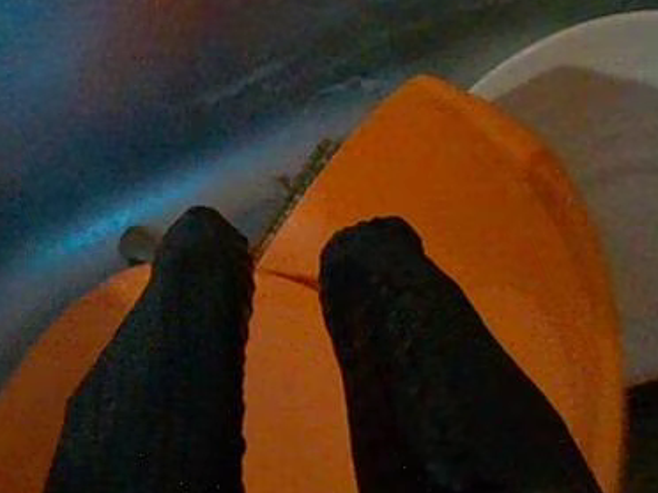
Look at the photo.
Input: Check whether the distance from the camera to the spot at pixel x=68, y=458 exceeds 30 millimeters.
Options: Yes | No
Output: Yes
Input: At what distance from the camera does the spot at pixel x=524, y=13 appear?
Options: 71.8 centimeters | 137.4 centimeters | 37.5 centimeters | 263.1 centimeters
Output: 37.5 centimeters
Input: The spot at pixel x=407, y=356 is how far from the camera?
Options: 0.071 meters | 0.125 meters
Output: 0.071 meters
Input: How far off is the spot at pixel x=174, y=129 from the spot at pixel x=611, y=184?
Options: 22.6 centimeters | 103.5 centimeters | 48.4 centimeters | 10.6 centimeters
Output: 22.6 centimeters
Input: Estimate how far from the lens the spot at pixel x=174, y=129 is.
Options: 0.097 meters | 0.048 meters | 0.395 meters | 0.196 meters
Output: 0.395 meters
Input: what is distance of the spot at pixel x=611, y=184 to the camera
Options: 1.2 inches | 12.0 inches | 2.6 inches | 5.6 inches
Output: 12.0 inches
